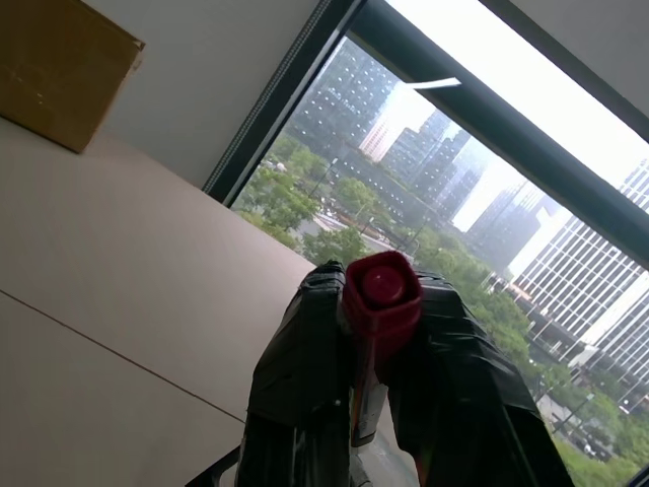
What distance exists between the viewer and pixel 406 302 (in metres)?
0.06

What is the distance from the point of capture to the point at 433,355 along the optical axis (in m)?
0.06

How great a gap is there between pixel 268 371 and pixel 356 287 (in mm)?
20

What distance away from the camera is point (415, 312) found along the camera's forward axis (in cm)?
6.3

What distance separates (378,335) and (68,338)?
0.633 feet

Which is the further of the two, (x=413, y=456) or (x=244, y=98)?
(x=244, y=98)

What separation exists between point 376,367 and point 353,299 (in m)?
0.02

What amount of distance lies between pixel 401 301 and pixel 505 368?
0.02m

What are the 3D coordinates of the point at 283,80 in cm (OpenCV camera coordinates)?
(-8.1, -36.3, 88.9)

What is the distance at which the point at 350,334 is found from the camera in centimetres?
6.7

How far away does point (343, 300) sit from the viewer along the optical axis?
2.66 inches

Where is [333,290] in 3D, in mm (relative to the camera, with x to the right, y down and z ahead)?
(3, 9, 75)

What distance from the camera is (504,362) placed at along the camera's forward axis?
2.49 inches

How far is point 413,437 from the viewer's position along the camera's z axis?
0.218ft

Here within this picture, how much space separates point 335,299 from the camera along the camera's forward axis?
0.07 metres

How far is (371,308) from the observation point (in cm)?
6.3

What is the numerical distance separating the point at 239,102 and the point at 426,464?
0.88 m

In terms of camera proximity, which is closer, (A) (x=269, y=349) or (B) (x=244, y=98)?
(A) (x=269, y=349)

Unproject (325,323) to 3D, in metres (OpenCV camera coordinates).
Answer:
(0.001, 0.013, 0.066)

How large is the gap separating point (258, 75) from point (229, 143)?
15.7 cm
